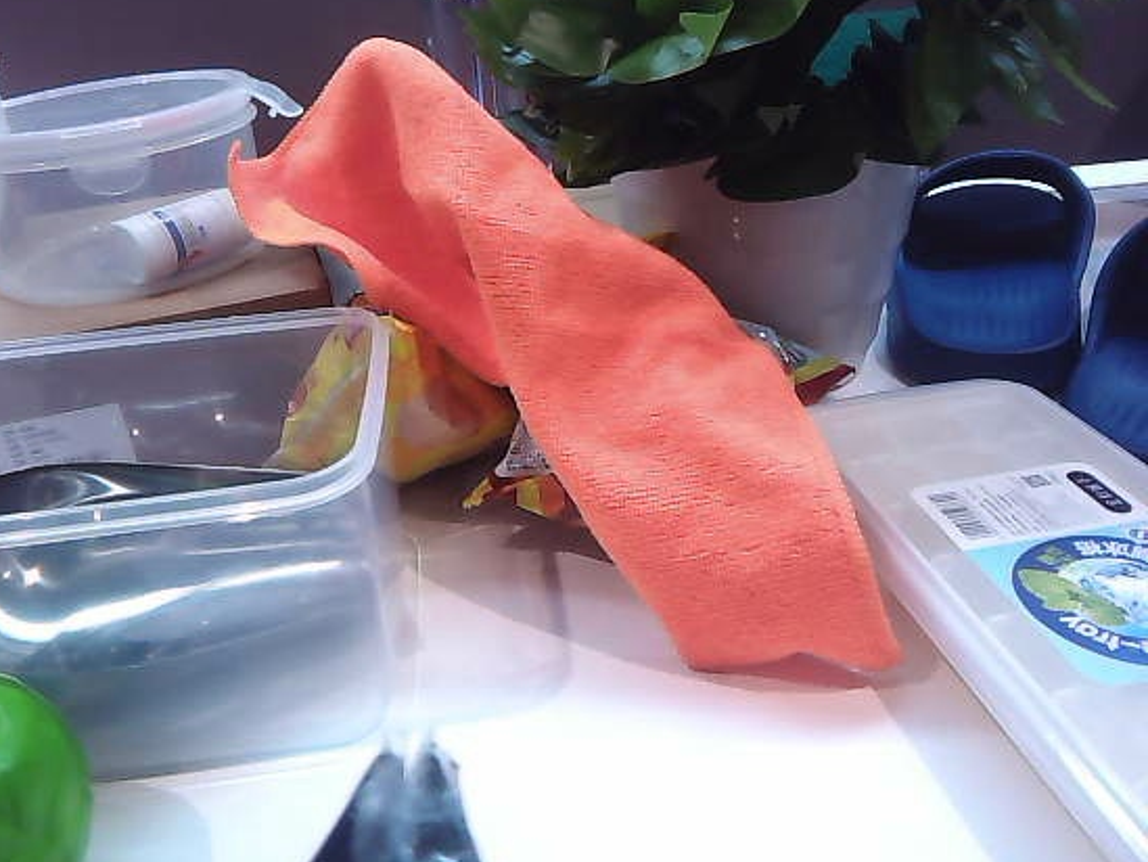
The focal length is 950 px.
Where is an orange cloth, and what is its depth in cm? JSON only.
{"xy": [691, 457], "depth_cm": 31.2}
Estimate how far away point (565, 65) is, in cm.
36.4
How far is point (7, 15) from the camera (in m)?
0.65
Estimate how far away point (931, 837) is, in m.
0.26
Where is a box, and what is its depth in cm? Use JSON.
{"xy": [208, 628], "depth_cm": 28.4}
